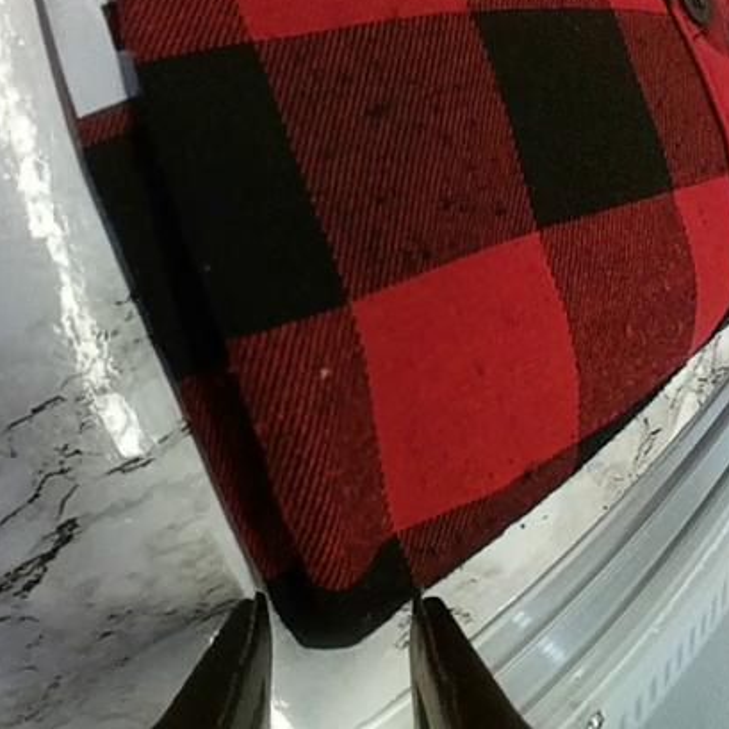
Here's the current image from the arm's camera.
Suppose you drive the end effector forward by 6cm. Would you still come up short of the fabric at 441,184?
Nope
Lining up with the fabric at 441,184 — what's the left/right and up/down move for the gripper? Roughly is fine.
Right: 1cm and up: 7cm
